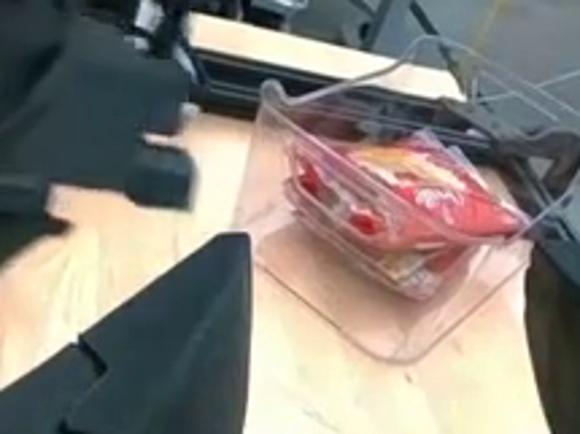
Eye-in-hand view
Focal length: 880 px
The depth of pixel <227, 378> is 9.0 cm.
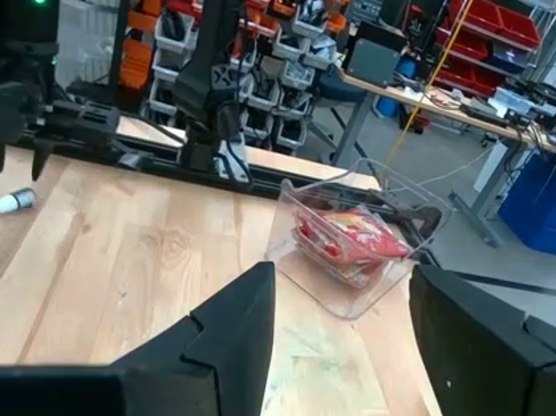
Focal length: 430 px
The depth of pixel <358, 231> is 58.3 cm.
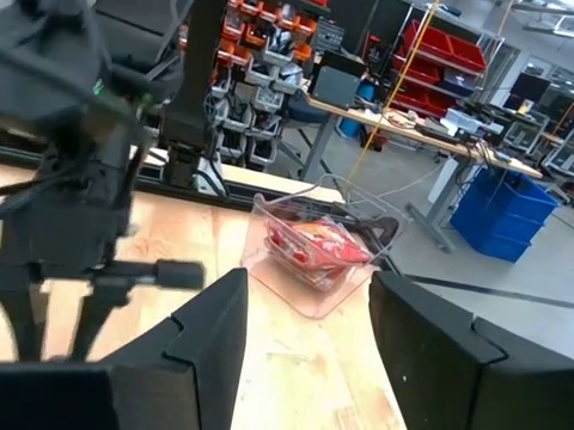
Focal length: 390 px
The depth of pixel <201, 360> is 5.9 cm.
